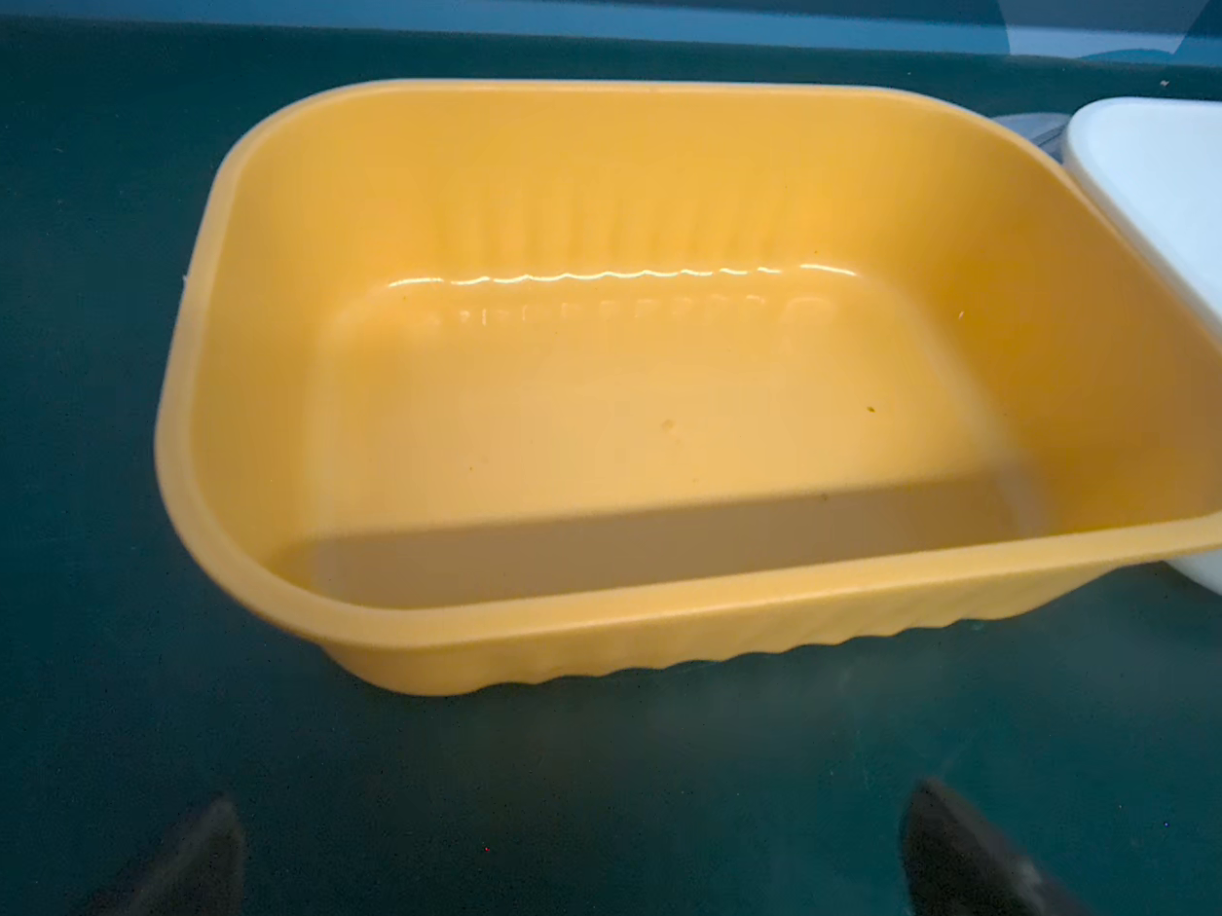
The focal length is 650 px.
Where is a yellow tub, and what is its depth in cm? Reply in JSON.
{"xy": [659, 595], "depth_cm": 10.8}
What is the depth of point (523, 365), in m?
0.216
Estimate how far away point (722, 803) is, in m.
0.152
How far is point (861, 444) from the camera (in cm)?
21.0
